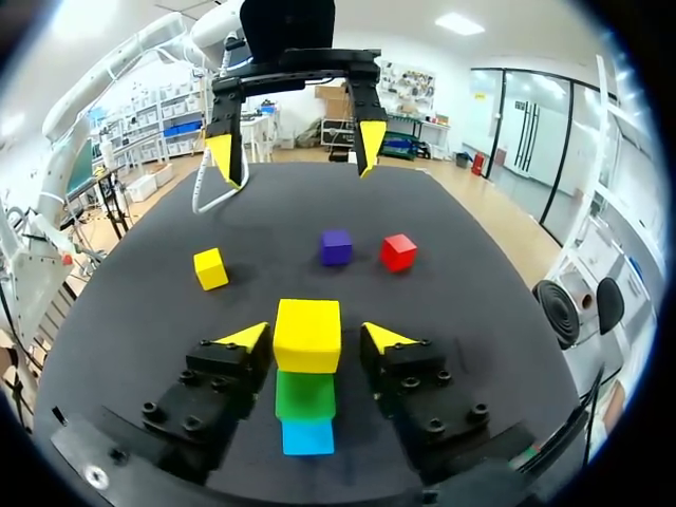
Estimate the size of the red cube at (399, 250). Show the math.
Real size: about 4.2 cm
Edges: (385, 265), (410, 240)
Apparent size = sqrt((410 - 385)^2 + (265 - 240)^2) = 35 px
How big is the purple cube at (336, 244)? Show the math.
Real size: about 4.0 cm
Edges: (336, 230), (336, 264)
Apparent size = 264 - 230 = 34 px
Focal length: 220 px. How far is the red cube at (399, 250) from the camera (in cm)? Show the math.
Depth = focal length * real size / apparent size = 220 * 4.2 / 35 = 26.4 cm
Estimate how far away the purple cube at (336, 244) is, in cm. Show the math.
Depth = focal length * real size / apparent size = 220 * 4.0 / 34 = 25.9 cm
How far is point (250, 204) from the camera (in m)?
0.377
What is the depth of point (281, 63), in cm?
13.0
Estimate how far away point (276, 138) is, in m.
3.617
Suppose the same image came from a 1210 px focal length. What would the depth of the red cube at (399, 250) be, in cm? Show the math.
Depth = focal length * real size / apparent size = 1210 * 4.2 / 35 = 145.2 cm
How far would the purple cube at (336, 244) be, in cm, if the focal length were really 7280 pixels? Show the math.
Depth = focal length * real size / apparent size = 7280 * 4.0 / 34 = 856.5 cm
